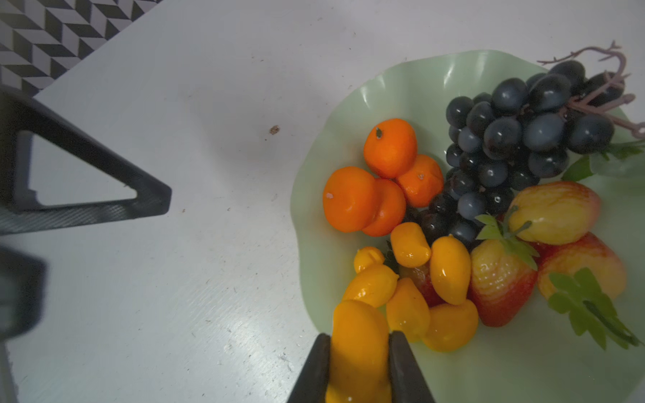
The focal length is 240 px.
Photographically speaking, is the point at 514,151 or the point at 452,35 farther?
the point at 452,35

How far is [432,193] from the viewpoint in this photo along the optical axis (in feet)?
0.59

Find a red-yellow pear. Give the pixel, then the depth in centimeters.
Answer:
(555, 210), 11.5 centimeters

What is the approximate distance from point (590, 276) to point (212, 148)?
12.11 inches

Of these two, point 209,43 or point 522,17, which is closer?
point 522,17

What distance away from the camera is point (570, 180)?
127mm

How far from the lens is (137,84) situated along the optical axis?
1.107ft

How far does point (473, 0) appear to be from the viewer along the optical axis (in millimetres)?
263

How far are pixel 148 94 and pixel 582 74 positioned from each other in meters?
0.42

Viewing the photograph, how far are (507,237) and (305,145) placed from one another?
181mm

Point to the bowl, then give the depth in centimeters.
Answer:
[431,79], 18.2 centimeters

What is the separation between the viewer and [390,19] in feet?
0.91

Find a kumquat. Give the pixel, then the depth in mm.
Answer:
(358, 364), 76 mm

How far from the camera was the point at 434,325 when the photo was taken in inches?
5.39

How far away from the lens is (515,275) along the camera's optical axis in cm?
12.7

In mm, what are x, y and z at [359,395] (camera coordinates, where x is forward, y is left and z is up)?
(72, -11, -55)

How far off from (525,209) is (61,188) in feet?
1.46

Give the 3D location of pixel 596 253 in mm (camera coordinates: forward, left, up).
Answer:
(110, -133, -23)

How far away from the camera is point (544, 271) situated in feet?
0.40

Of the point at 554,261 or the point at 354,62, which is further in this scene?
the point at 354,62
